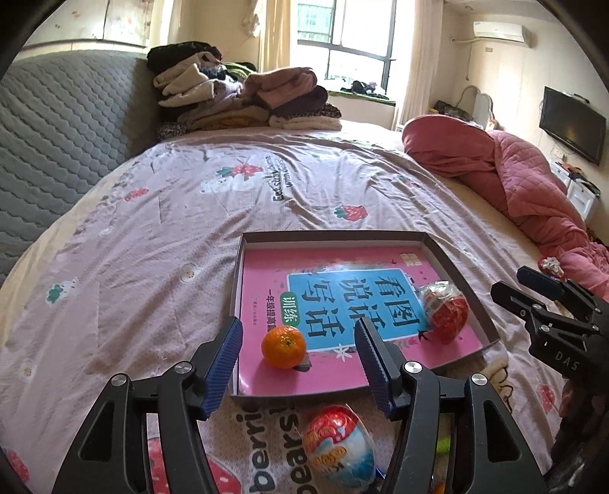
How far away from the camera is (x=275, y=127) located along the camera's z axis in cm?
104.2

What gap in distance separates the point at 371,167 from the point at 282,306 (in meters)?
0.53

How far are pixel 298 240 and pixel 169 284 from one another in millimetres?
191

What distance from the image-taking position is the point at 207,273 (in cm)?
29.2

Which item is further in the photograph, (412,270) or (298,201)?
(298,201)

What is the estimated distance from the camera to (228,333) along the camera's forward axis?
0.325 ft

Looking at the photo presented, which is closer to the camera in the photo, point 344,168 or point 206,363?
point 206,363

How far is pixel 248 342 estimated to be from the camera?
8.94 inches

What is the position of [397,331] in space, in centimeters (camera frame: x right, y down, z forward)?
(11.0, 8.1, 24.4)

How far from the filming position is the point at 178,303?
24.9cm

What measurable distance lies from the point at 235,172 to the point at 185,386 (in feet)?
1.80

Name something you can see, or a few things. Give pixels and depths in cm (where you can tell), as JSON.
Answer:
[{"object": "strawberry-print sheet", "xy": [171, 236], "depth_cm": 34.1}, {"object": "pink quilt", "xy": [514, 167]}, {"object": "shallow grey box", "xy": [456, 277], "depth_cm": 28.9}, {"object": "wrapped egg-shaped toy", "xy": [338, 443], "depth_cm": 11.7}, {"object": "grey padded headboard", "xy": [49, 144]}, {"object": "red plastic-wrapped toy", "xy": [445, 306], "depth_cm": 21.9}]

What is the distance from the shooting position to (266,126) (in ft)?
3.48

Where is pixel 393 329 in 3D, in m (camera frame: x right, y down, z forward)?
(0.106, 0.079, 0.246)

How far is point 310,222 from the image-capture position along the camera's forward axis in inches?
16.19

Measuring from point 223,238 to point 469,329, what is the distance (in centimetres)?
37.4

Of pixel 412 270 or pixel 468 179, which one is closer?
pixel 412 270

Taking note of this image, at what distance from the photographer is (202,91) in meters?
0.85
